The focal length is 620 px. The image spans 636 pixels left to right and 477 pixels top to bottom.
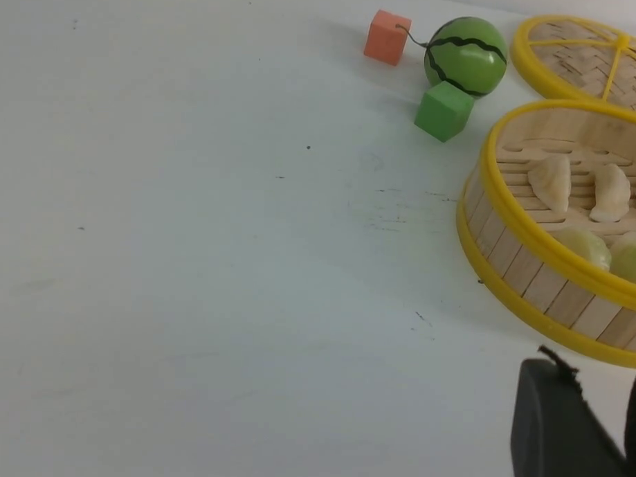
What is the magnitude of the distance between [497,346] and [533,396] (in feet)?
1.066

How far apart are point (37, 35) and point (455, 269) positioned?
1.356 ft

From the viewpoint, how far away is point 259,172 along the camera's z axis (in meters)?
0.488

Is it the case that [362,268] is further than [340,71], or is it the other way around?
[340,71]

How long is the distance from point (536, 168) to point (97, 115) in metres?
0.350

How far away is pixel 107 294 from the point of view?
383 mm

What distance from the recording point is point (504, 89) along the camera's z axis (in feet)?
2.154

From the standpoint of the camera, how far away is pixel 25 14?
58.7 centimetres

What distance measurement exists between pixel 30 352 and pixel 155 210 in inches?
5.09

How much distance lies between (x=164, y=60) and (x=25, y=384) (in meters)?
0.337

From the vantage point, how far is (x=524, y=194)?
0.484 metres

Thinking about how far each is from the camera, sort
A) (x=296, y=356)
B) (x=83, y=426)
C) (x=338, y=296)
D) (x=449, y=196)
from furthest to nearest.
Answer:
(x=449, y=196), (x=338, y=296), (x=296, y=356), (x=83, y=426)

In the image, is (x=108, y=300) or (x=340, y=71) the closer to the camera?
(x=108, y=300)

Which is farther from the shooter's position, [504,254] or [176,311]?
[504,254]

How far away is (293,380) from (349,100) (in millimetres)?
309

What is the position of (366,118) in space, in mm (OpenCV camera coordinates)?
(44, -110, 569)

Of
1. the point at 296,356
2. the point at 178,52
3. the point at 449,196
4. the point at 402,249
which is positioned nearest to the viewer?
the point at 296,356

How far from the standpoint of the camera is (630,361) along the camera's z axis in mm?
411

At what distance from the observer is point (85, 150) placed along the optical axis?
47.0 cm

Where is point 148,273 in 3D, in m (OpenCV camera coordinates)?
(-0.106, 0.022, 0.399)

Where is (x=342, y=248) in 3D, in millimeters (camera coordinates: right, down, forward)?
(17, 7, 444)

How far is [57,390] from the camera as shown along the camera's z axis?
0.335 m

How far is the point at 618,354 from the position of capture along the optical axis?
408mm
